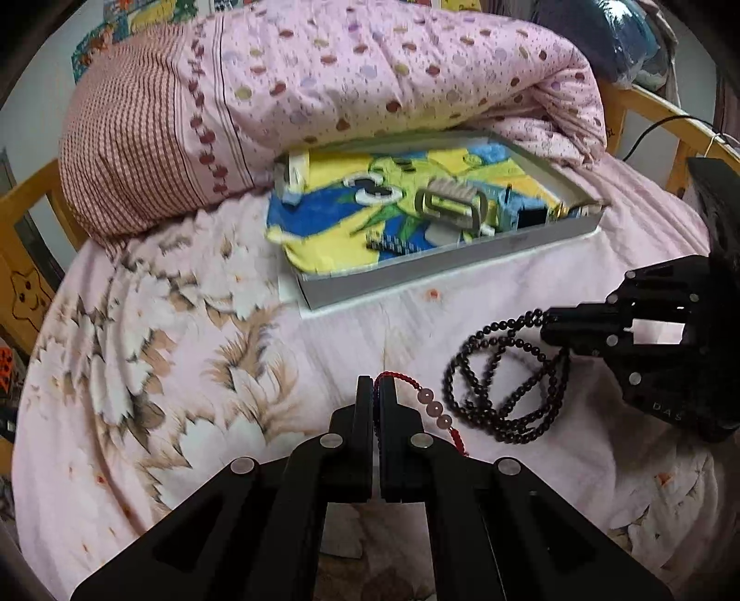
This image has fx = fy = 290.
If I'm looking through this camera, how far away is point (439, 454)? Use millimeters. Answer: 70 mm
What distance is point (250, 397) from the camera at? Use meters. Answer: 0.159 m
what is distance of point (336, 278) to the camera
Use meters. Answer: 0.186 m
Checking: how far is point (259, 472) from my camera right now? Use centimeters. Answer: 6.5 cm
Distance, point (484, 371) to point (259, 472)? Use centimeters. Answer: 14.0 cm
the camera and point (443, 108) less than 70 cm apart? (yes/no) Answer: yes
